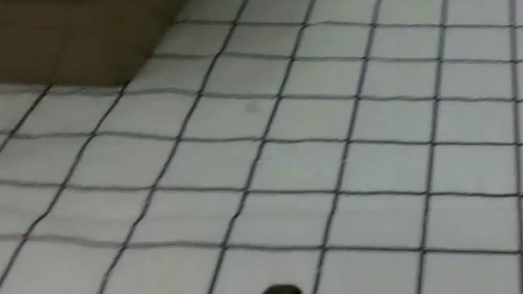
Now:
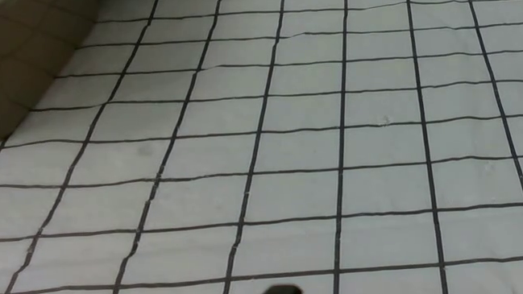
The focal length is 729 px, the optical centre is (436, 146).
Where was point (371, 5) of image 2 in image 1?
out of view
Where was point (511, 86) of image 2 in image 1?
out of view
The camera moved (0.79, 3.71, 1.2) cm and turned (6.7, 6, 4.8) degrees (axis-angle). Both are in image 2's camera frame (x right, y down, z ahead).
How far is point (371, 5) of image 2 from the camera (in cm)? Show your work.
In image 1: out of view, so can't triangulate
Estimated depth ≈ 57.3 cm
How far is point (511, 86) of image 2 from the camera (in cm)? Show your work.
In image 1: out of view, so can't triangulate
Estimated depth ≈ 47.5 cm
